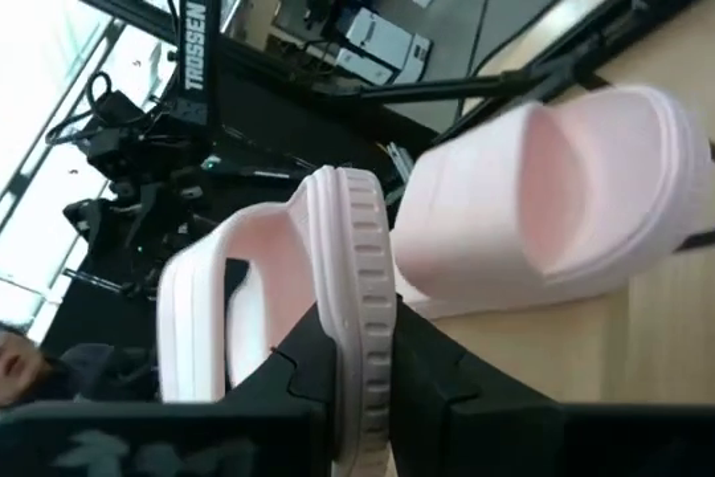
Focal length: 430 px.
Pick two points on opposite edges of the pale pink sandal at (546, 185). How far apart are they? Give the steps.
Real span ≈ 9.5 cm
Opposite edges: (531, 103), (568, 298)
Span in the image = √((568 - 531)² + (298 - 103)²) = 198 px
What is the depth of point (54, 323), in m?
2.102
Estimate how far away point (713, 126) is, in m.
0.318
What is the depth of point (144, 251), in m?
0.450
